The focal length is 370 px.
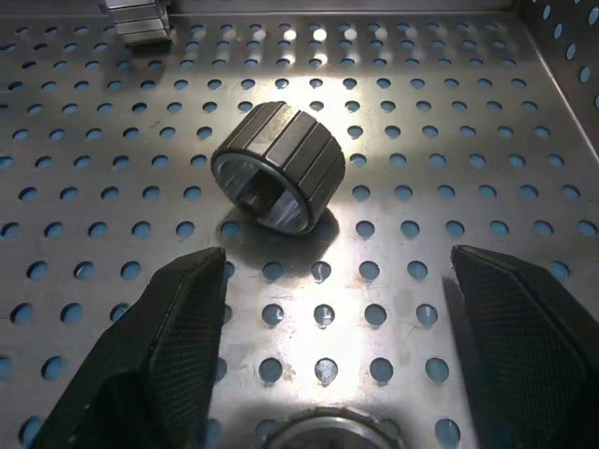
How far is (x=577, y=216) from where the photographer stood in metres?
0.12

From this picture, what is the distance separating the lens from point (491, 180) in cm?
13.0

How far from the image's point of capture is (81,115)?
0.495 ft

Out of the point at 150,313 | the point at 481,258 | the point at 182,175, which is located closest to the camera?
the point at 150,313

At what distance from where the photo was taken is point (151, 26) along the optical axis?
0.16 metres

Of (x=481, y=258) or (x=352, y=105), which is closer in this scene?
(x=481, y=258)

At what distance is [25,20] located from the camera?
7.32 inches

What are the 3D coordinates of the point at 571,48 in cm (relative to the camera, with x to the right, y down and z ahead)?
(11.2, -7.4, 14.9)

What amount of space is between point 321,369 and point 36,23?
217mm

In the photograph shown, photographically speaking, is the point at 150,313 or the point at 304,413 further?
the point at 304,413

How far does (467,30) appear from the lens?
7.04 inches

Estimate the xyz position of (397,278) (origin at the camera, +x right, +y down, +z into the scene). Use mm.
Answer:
(30, 16, 112)

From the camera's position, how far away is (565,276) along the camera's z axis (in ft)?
0.36

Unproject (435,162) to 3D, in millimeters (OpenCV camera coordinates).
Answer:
(51, -24, 136)

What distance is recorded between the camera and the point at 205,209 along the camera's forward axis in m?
0.12

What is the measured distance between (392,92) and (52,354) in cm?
15.3

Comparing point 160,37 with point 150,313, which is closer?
point 150,313

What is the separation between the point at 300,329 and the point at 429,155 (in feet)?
0.27

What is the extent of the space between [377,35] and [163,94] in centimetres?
10.6

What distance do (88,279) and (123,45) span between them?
0.409 feet

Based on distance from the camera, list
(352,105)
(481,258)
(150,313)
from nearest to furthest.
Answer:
(150,313)
(481,258)
(352,105)

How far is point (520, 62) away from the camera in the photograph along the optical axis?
0.17m

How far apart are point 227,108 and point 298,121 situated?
6.2cm
